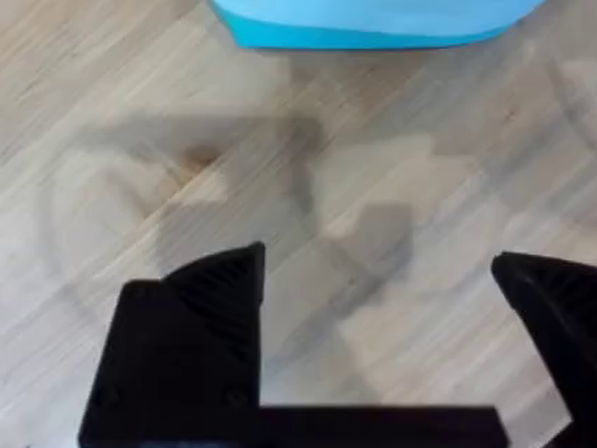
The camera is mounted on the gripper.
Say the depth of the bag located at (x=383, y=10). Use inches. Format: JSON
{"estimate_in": 13.3}
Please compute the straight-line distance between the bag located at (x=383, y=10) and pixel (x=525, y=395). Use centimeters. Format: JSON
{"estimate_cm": 32.2}
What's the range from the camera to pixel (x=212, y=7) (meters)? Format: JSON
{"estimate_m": 0.364}
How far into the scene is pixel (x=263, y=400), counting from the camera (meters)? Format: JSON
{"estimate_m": 0.384}
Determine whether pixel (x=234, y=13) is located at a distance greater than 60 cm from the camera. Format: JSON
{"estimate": false}
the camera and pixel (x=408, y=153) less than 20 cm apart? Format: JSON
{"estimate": false}
